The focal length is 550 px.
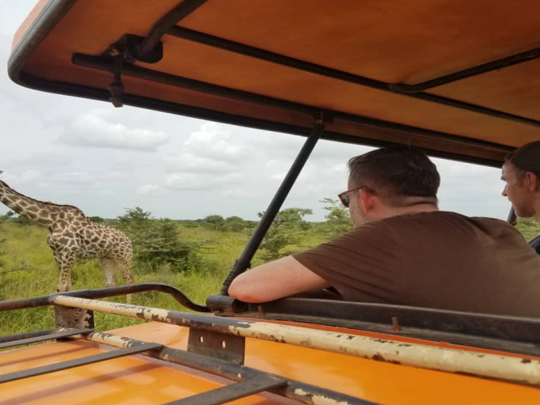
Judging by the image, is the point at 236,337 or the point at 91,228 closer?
the point at 236,337

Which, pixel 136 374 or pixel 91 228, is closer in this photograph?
pixel 136 374

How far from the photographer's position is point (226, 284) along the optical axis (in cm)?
209

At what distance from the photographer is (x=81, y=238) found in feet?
32.7

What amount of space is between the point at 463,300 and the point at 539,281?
0.94 feet

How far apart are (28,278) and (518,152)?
9.44 metres

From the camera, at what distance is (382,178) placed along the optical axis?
187 centimetres

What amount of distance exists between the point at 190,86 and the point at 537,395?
1.37 metres

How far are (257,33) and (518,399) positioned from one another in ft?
3.63

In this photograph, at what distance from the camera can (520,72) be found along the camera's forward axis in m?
1.90

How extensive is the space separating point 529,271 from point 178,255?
11.5 meters

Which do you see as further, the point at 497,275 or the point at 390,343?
the point at 497,275

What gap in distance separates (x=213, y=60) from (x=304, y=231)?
13.7m

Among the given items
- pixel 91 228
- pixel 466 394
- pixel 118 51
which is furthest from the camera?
pixel 91 228

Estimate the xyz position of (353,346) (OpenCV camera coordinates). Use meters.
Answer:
(0.14, 0.23, 0.89)

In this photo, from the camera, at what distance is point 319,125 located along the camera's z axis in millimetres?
2351

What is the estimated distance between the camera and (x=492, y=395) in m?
1.04

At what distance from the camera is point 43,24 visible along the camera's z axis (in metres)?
1.21

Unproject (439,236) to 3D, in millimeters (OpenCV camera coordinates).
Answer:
(493, 100, 1594)

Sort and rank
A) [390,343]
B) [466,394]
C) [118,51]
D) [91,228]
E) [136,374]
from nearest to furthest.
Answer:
[390,343]
[466,394]
[136,374]
[118,51]
[91,228]

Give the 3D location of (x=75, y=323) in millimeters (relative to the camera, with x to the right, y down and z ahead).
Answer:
(-651, 403, 1837)

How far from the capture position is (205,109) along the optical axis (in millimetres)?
2163

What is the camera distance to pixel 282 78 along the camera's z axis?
6.36 feet
